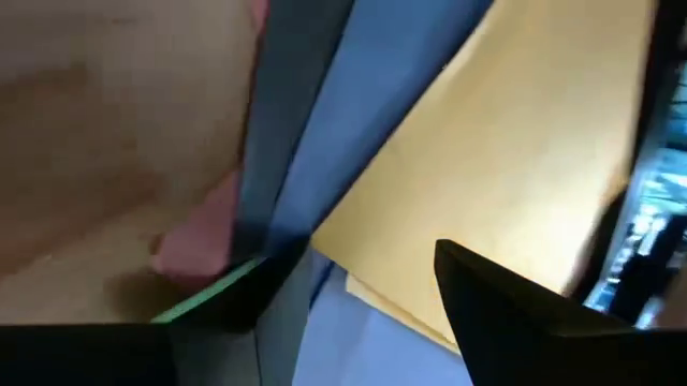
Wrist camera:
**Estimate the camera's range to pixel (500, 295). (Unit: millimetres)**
It's about 70 millimetres away.

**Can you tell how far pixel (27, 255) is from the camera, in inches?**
About 2.6 inches.

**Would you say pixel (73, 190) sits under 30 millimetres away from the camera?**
no

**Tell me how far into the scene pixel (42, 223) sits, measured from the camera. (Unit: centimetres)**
Around 6.5 centimetres.

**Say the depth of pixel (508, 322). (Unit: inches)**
Estimated at 2.7 inches.

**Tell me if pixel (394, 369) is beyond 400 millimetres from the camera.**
no

